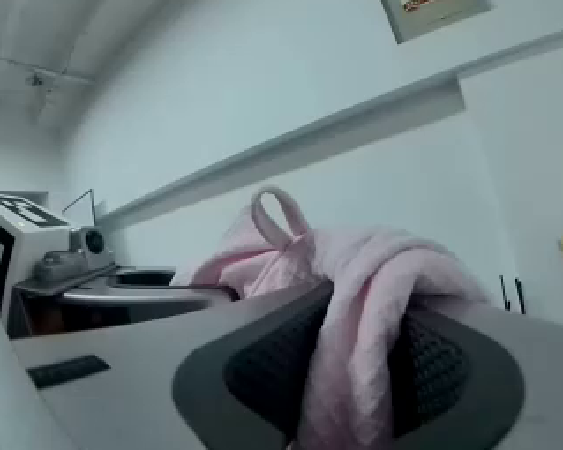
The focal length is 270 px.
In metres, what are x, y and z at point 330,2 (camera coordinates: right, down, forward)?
(0.175, -1.039, 0.952)

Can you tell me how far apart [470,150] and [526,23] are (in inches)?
22.73

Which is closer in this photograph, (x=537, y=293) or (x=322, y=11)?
(x=537, y=293)

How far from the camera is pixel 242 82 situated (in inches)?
51.91

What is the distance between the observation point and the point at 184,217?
1.89m

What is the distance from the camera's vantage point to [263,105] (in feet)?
4.12

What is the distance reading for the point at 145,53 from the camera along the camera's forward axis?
186.8cm

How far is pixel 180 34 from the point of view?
1590mm

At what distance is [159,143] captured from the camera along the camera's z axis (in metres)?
1.82

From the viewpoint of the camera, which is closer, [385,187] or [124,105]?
[385,187]

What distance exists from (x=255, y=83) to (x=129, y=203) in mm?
1521

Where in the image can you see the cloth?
(366, 311)

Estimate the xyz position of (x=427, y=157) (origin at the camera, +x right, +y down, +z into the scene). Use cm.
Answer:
(60.3, -25.9, 96.1)

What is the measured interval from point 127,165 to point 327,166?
5.700 feet

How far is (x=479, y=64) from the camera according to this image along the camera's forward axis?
0.68 meters

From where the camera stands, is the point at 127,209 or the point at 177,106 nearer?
the point at 177,106

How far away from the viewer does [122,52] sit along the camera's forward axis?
83.41 inches

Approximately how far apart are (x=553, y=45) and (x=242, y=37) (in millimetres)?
1555
